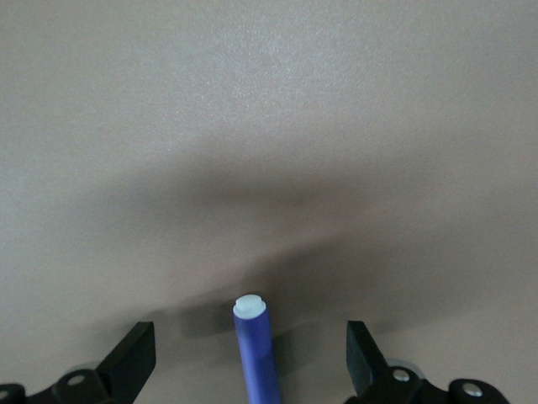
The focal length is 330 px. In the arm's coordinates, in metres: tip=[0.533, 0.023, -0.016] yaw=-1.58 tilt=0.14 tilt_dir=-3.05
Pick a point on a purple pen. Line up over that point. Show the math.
Purple pen: pixel (250, 317)
Where the gripper would land: (251, 328)
Error right in the picture ≈ 0.002 m
Error up in the picture ≈ 0.018 m
Picture right, in the arm's axes = (cos(yaw), sin(yaw)) = (cos(-1.58), sin(-1.58)) = (-0.009, -1.000)
Picture up, in the arm's axes = (-sin(yaw), cos(yaw)) = (1.000, -0.009)
Move = error right × picture right + error up × picture up = 0.002 × (-0.009, -1.000) + 0.018 × (1.000, -0.009) = (0.018, -0.002) m
Target = tip + move = (0.533, 0.023) + (0.018, -0.002) = (0.551, 0.021) m
Length of the move = √(0.018² + (-0.002)²) = 0.018 m
Lined up before moving (within 0.02 m)? 0.018 < 0.02, so yes
